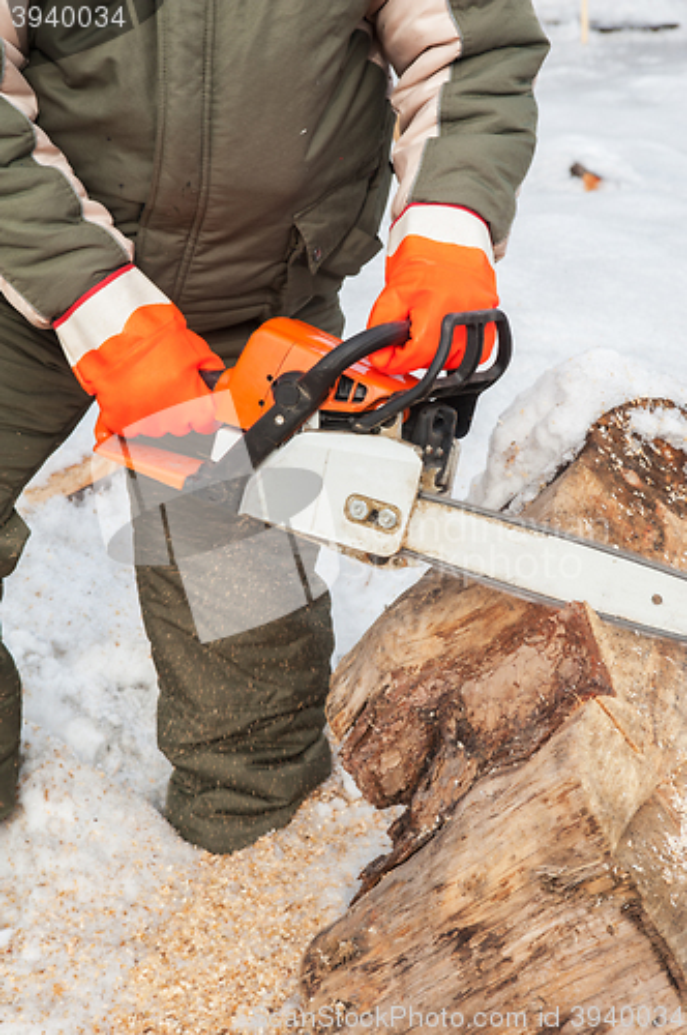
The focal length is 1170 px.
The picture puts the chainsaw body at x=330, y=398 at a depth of 1140 mm.
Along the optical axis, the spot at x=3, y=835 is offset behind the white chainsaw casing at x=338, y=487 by 337 mm.
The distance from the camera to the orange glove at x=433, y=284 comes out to 1168 mm.
